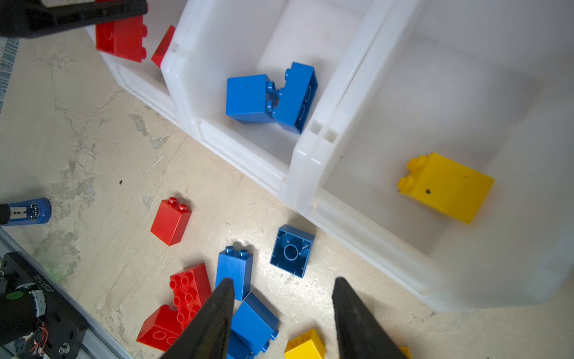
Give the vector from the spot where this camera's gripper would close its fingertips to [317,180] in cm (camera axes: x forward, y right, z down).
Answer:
(3.1, 2.2, -4.8)

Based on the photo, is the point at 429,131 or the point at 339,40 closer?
the point at 429,131

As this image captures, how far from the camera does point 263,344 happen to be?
0.191 metres

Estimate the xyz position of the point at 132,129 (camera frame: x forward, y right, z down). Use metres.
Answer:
(0.267, -0.199, -0.058)

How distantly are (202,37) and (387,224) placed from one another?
20.1 centimetres

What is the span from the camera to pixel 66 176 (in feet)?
0.991

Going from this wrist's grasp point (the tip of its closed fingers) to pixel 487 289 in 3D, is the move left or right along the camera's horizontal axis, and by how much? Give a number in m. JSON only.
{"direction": "right", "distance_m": 0.105}

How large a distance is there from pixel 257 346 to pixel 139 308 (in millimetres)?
169

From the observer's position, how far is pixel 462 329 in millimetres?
160

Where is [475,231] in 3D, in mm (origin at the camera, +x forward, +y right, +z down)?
(131, 124, 33)

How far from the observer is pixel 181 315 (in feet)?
0.695

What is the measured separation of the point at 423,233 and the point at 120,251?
34.9 cm

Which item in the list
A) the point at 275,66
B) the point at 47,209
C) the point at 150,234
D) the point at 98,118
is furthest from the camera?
the point at 47,209

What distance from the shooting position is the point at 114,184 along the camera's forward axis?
273 millimetres

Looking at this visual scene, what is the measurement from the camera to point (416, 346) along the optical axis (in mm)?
168

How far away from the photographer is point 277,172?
0.160 metres

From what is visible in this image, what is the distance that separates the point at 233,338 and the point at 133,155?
0.785 ft

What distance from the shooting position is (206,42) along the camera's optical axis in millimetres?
150

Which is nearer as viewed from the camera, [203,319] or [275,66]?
[203,319]

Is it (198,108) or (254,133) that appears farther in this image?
(254,133)

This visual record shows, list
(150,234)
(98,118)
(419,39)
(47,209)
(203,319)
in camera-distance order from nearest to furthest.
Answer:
(203,319)
(419,39)
(150,234)
(98,118)
(47,209)

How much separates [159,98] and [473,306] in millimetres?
281

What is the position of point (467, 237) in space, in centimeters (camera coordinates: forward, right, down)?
(13.5, 12.3, 3.8)

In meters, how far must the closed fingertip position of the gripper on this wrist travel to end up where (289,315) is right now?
0.132

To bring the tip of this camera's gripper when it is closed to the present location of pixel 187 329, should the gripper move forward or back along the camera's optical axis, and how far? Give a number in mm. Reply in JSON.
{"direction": "back", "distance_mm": 29}

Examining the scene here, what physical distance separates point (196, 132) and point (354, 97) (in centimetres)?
14.1

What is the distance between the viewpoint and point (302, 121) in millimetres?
190
